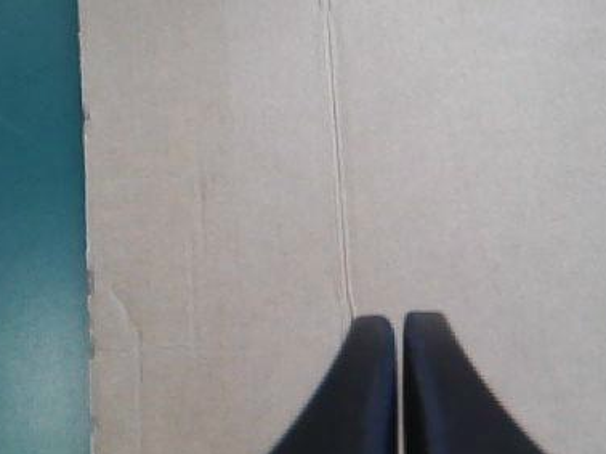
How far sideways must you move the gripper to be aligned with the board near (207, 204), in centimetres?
7.6 centimetres to the left
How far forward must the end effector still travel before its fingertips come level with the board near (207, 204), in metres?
0.196 metres
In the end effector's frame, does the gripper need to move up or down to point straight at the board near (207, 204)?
down
